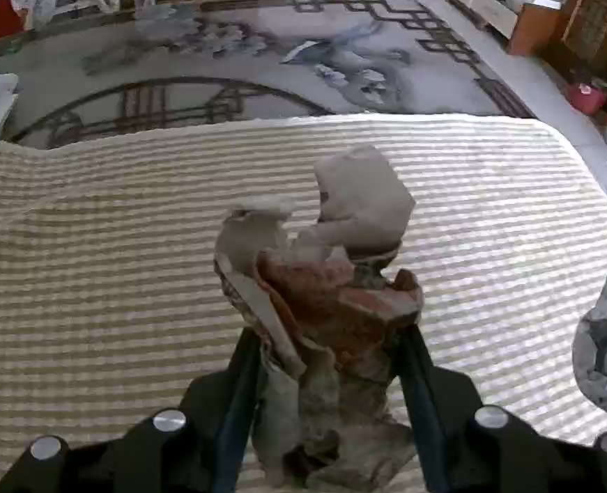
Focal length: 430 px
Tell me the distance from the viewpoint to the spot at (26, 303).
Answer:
Looks like 26.6 centimeters.
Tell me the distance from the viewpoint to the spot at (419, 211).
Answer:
Looks like 34.9 centimeters.
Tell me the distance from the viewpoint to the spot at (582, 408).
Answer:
Looks like 24.8 centimeters.
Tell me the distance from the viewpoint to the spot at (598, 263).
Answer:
Looks like 33.0 centimeters.
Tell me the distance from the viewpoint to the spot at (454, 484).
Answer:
Looks like 6.2 centimeters.
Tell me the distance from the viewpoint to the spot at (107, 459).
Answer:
Looks like 7.0 centimeters.
